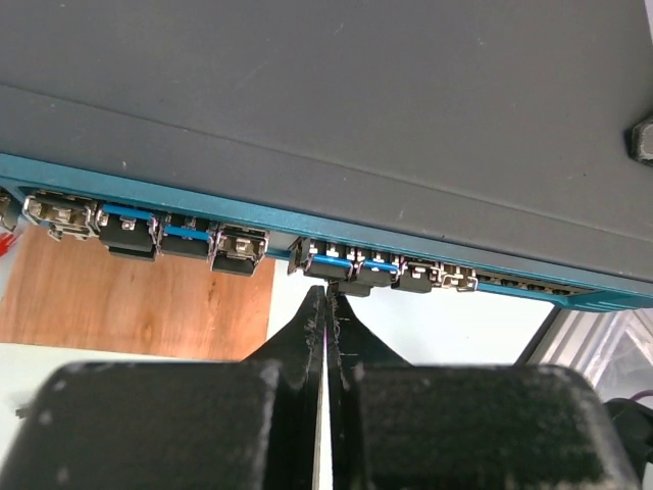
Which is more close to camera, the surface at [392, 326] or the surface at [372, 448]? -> the surface at [372, 448]
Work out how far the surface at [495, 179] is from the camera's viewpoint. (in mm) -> roughly 133 mm
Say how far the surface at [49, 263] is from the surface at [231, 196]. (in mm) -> roughly 322 mm
